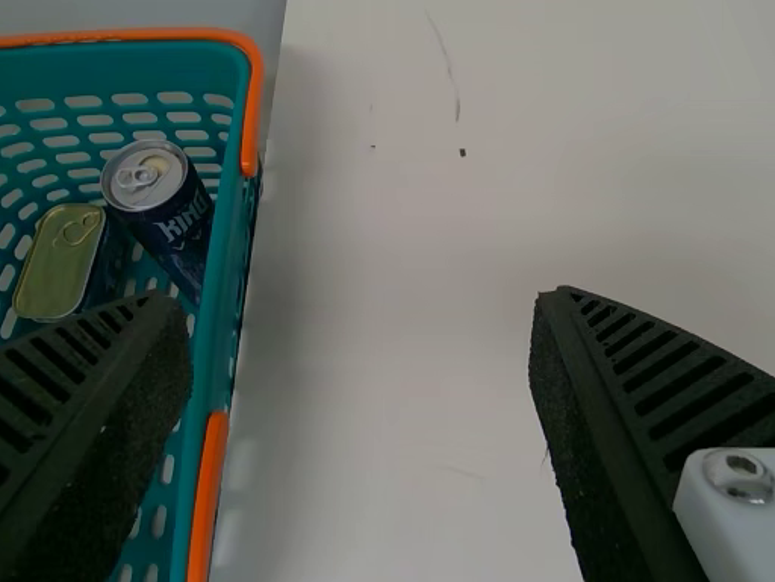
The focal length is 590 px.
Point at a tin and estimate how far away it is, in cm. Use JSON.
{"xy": [74, 259], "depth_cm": 46.3}
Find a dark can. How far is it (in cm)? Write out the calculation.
Position in the image: (152, 185)
Opposite edges: (140, 241), (204, 188)
Size in the image = √((204 - 140)² + (241 - 188)²) = 83 px
Physical size ≈ 5.3 cm
Distance from the camera = focal length · physical size / size in the image = 590 · 5.3 / 83 = 37.7 cm
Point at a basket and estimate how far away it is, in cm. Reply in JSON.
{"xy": [21, 117], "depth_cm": 42.9}
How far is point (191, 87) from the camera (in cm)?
40.7
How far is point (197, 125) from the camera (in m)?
0.44
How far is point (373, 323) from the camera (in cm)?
33.2
